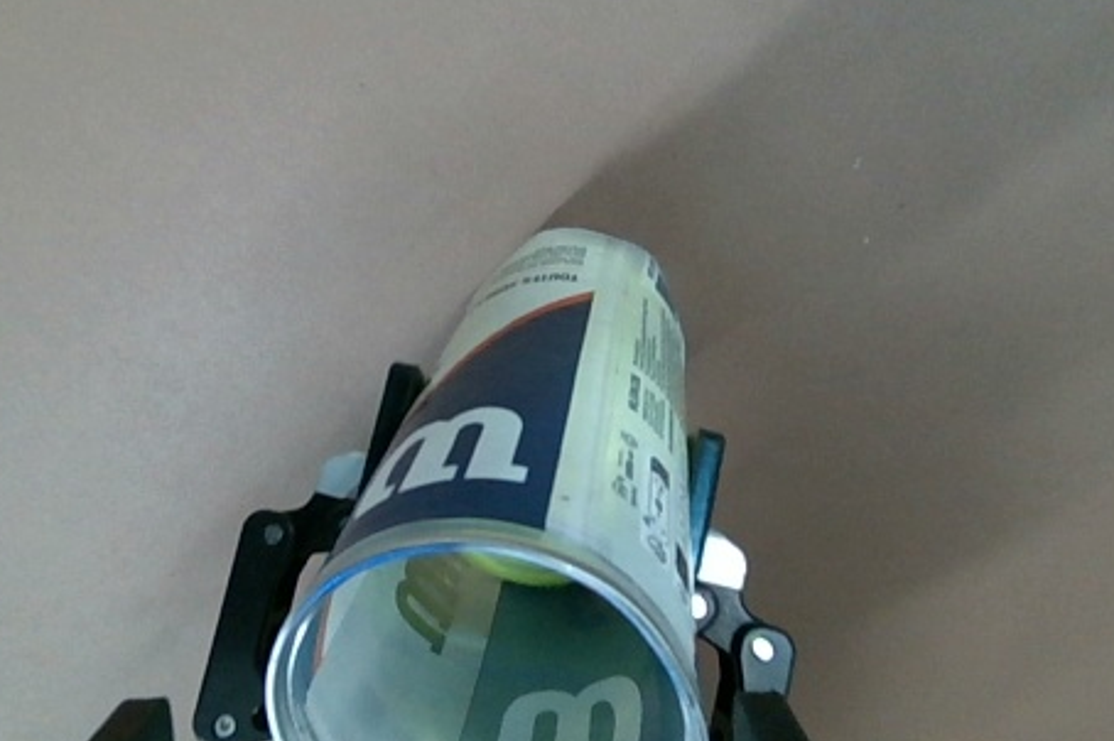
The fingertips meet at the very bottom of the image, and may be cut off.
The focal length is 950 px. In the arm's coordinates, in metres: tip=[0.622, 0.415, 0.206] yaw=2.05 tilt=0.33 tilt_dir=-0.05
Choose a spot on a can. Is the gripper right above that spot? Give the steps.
Can: at (482, 680)
Spot straight below the gripper: (577, 307)
Gap right in the image ≈ -0.010 m
Gap up in the image ≈ -0.051 m
Image right, in the arm's axes = (cos(yaw), sin(yaw)) = (cos(2.05), sin(2.05)) = (-0.461, 0.887)
Image up, in the arm's axes = (-sin(yaw), cos(yaw)) = (-0.887, -0.461)
Move = gap right · image right + gap up · image up = -0.010 · (-0.461, 0.887) + (-0.051) · (-0.887, -0.461) = (0.050, 0.015) m
Goal = tip + move = (0.622, 0.415) + (0.050, 0.015) = (0.672, 0.430) m
Distance to move = √(0.050² + 0.015²) = 0.052 m
Lined up (within 0.02 m)? 0.052 ≥ 0.02, so no
